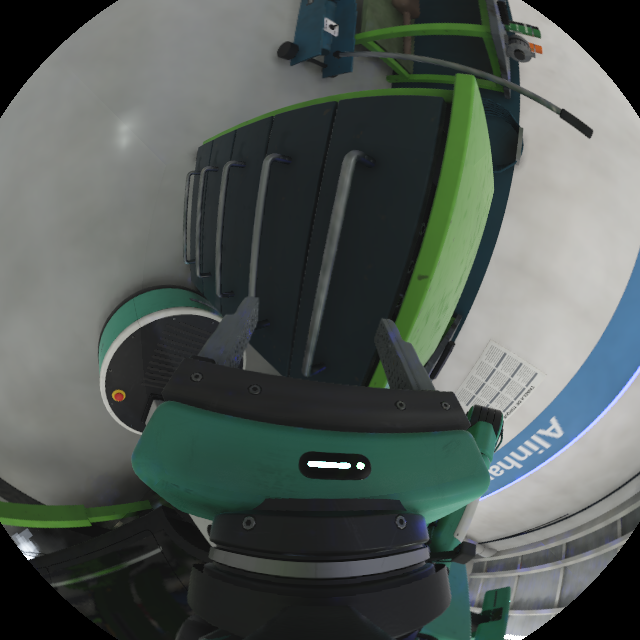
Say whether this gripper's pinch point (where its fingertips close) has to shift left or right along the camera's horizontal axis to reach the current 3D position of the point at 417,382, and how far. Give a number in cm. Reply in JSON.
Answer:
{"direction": "right", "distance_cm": 5.0}

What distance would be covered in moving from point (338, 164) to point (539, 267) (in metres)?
1.377

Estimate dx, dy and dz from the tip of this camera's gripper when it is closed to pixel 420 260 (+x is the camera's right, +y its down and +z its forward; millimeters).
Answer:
(90, -53, 21)

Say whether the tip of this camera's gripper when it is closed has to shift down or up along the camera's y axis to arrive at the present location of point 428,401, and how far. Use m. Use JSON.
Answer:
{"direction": "down", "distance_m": 0.032}

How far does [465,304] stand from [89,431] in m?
2.264

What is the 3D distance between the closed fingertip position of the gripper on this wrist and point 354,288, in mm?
96

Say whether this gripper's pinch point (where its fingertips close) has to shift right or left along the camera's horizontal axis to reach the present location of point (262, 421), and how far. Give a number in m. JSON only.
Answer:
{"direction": "left", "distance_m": 0.016}

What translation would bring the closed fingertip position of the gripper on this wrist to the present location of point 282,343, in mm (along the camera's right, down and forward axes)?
(-61, 39, 205)

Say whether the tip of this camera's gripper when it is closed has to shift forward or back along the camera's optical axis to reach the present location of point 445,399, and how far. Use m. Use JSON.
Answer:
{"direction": "back", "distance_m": 0.086}

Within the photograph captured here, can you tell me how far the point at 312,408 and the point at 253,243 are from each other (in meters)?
0.272

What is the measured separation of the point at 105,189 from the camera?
392 mm

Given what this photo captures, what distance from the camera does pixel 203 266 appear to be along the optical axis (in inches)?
21.71

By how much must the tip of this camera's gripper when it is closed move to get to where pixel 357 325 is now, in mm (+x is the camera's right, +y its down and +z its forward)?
(43, 6, 91)

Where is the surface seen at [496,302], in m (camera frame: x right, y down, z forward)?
(1.094, -0.108, 1.116)

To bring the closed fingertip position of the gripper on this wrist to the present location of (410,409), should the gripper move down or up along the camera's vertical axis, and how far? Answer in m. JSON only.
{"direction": "down", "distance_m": 0.032}

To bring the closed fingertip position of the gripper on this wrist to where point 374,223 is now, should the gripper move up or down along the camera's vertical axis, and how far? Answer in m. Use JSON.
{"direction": "up", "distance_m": 0.095}

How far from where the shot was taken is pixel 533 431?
105.6cm

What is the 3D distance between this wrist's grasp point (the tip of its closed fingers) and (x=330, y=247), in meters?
0.079

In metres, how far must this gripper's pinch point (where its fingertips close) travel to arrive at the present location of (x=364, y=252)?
0.103

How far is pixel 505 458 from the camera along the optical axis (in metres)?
1.280
